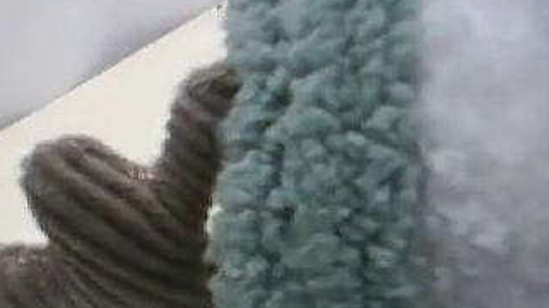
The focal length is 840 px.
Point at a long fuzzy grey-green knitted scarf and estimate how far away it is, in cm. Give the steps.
Position in the image: (320, 279)
Opposite edges: (220, 266), (425, 260)
Size in pixels = √((425 - 220)² + (266 - 260)²) = 205 px
Physical size ≈ 2.8 cm
Depth = focal length × physical size / size in pixels = 840 × 2.8 / 205 = 11.5 cm
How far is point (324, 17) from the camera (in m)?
0.115
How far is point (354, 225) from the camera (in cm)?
11.2
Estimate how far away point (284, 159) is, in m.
0.113
